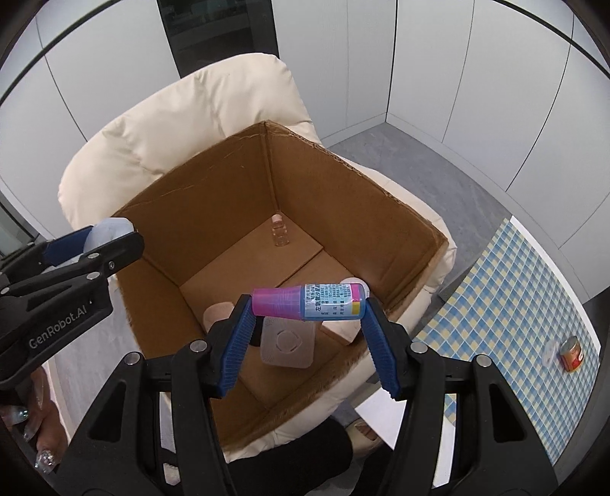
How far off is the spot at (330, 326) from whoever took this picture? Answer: 321 millimetres
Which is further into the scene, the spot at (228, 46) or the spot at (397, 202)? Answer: the spot at (228, 46)
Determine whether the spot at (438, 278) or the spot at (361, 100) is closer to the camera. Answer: the spot at (438, 278)
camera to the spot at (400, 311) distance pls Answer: 168 millimetres
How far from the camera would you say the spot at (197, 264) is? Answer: 417 millimetres
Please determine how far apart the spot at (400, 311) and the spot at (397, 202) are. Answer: 115 millimetres
